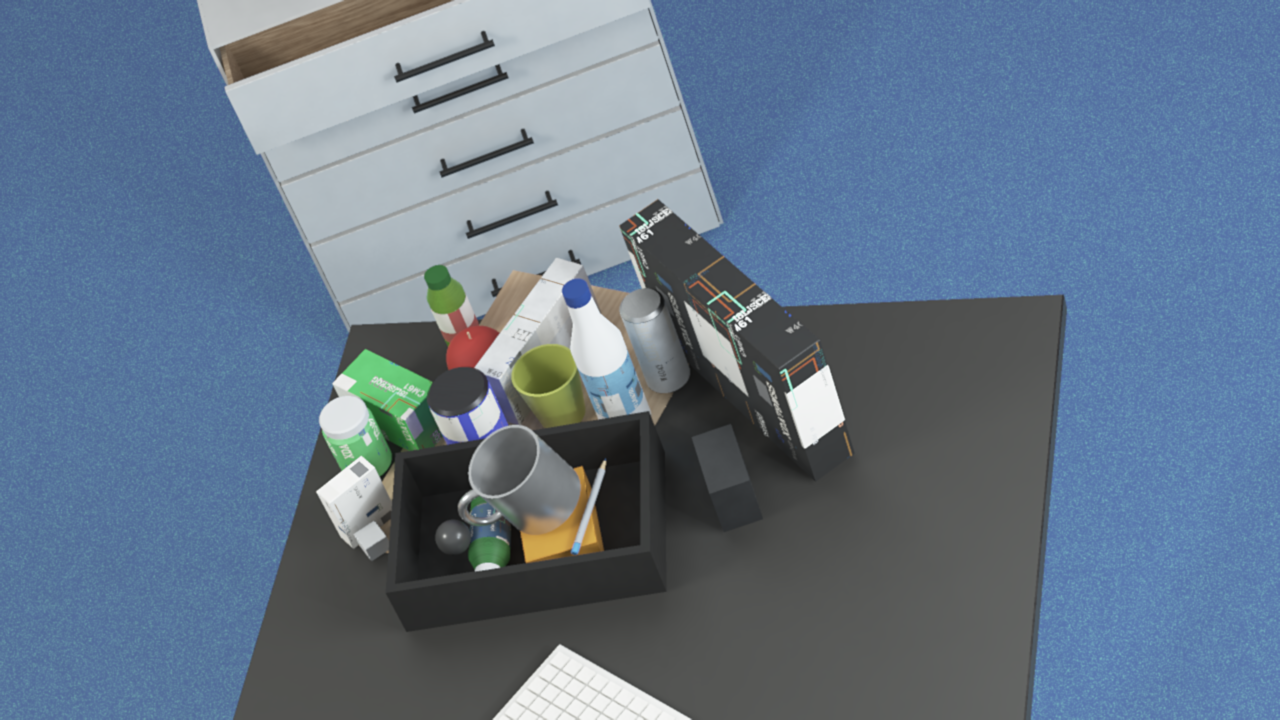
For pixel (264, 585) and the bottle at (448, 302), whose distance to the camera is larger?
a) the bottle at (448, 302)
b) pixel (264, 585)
b) pixel (264, 585)
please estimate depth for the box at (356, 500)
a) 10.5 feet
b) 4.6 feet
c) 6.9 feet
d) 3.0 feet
a) 10.5 feet
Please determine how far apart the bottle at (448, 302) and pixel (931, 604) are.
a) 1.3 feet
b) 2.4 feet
b) 2.4 feet
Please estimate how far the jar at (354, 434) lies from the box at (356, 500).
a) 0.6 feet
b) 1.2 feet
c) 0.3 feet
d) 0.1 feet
c) 0.3 feet
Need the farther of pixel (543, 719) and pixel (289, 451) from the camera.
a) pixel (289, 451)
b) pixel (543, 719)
a) pixel (289, 451)
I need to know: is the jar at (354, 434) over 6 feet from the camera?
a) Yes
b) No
a) Yes
